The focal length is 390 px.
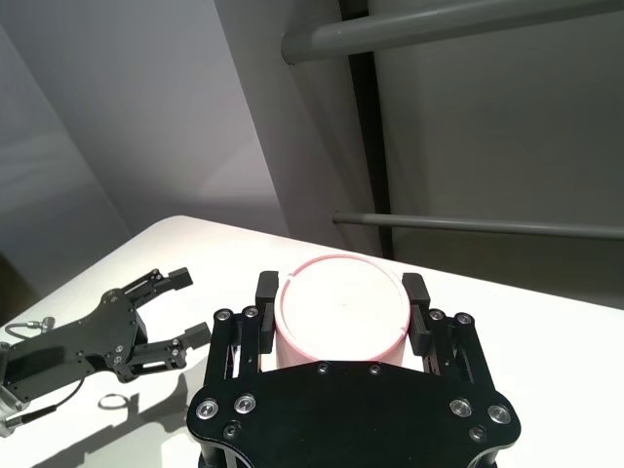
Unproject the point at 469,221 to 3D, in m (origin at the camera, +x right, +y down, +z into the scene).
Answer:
(0.287, -0.031, 0.710)

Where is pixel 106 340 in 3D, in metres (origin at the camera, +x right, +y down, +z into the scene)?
(-0.163, 0.080, 0.300)

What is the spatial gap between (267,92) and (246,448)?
1.901ft

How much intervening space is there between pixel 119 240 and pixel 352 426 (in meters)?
1.003

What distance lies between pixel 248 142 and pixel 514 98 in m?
0.511

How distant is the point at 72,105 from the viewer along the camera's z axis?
756mm

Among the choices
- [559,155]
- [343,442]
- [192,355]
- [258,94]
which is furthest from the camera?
[559,155]

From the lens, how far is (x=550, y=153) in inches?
29.68

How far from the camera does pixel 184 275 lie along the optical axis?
36.4cm

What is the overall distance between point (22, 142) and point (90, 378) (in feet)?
1.958

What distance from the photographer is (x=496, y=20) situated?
1.619ft

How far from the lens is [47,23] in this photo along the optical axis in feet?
2.112

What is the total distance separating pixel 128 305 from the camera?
13.06 inches

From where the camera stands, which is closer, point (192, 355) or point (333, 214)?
point (192, 355)

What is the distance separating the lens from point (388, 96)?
847 mm

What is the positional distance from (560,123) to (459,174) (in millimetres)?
214

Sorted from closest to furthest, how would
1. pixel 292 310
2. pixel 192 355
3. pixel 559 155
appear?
pixel 292 310 < pixel 192 355 < pixel 559 155

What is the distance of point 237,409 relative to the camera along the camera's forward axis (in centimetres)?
10.5

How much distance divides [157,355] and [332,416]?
0.755ft

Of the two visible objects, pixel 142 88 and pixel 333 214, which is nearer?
pixel 142 88

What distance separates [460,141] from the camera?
82.1cm

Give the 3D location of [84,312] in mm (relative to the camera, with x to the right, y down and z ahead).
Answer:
(-332, 107, 551)
